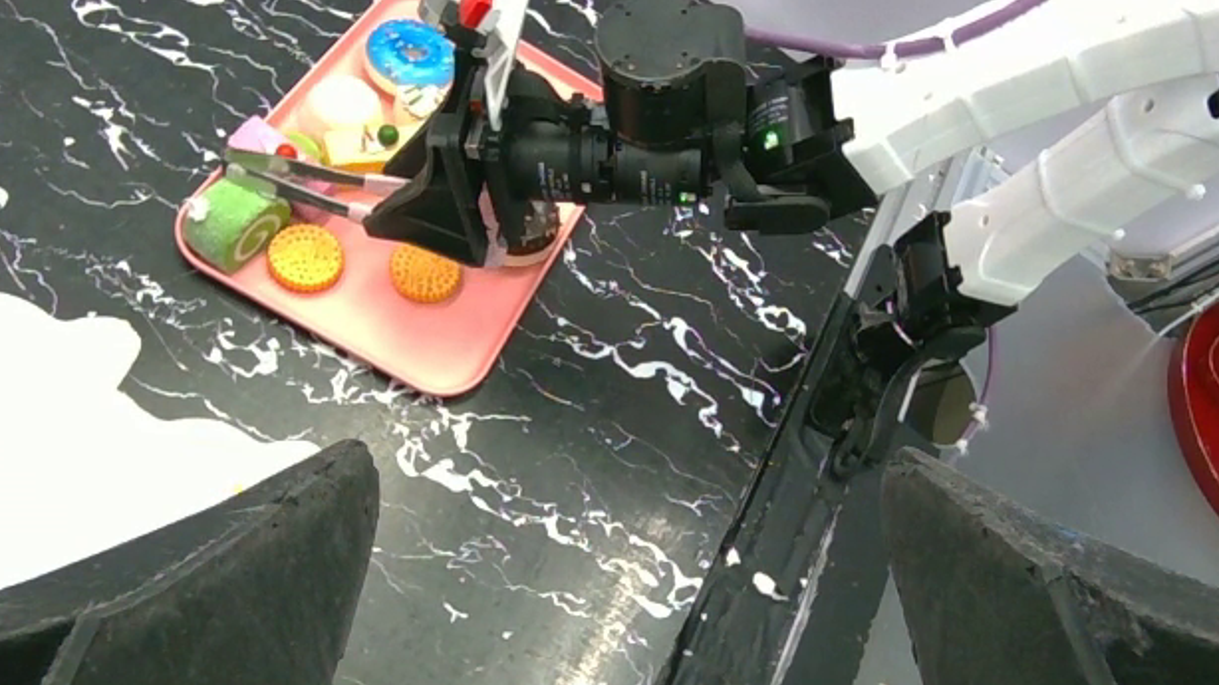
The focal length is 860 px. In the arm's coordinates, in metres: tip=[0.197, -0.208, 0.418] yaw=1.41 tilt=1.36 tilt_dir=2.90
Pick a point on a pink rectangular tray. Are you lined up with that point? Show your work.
Pink rectangular tray: at (429, 344)
Going straight down, the gripper lands at: (381, 680)
Gap right in the image ≈ 0.003 m
Gap up in the image ≈ 0.212 m
Image right, in the arm's axes = (cos(yaw), sin(yaw)) = (cos(1.41), sin(1.41)) = (0.160, 0.987)
Image up, in the arm's axes = (-sin(yaw), cos(yaw)) = (-0.987, 0.160)
Move = gap right × image right + gap up × image up = 0.003 × (0.160, 0.987) + 0.212 × (-0.987, 0.160) = (-0.209, 0.037) m
Target = tip + move = (0.197, -0.208) + (-0.209, 0.037) = (-0.012, -0.171) m
Distance to move = √((-0.209)² + 0.037²) = 0.212 m
Lined up (within 0.02 m)? 0.212 ≥ 0.02, so no
